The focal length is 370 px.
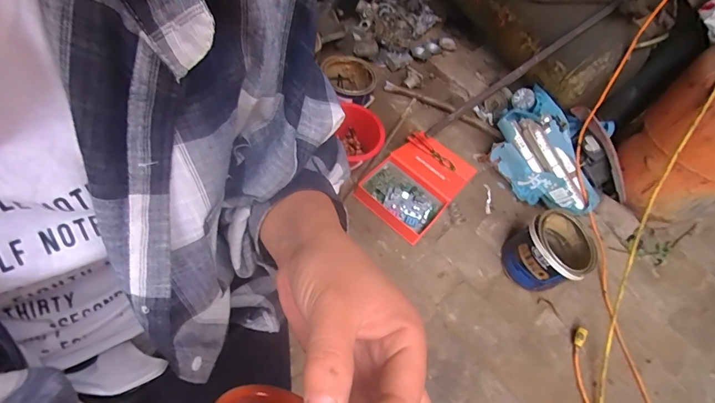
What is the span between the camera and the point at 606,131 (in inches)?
40.95

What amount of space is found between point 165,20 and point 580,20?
1.189 m

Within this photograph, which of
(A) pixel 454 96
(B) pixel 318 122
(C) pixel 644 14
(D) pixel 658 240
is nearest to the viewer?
(B) pixel 318 122

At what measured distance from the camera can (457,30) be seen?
1.413 meters

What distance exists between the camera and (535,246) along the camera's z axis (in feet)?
2.744

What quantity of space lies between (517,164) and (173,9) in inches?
41.40

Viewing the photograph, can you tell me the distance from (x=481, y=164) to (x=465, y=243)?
0.964ft

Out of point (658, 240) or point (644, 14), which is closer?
point (644, 14)

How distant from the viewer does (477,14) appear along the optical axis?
50.93 inches

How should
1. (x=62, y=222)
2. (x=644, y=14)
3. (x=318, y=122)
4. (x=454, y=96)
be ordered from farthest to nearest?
1. (x=454, y=96)
2. (x=644, y=14)
3. (x=318, y=122)
4. (x=62, y=222)

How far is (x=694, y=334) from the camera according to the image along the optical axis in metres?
0.934

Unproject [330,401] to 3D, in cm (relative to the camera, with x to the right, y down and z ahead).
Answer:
(-1.1, 8.3, 15.4)

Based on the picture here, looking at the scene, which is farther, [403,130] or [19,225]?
[403,130]

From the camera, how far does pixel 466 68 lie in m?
1.357

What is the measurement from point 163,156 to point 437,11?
1.440 meters

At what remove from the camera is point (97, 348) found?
1.096ft

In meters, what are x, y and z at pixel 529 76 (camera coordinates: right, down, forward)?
(0.543, -0.394, 1.172)

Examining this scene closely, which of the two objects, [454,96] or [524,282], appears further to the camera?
[454,96]

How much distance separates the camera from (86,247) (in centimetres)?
22.1

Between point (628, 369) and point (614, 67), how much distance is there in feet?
2.531

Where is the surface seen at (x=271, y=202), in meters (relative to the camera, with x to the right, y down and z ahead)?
(-0.066, 0.001, 0.287)

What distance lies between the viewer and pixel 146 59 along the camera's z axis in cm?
17.4

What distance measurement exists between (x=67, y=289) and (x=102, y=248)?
11.1 cm
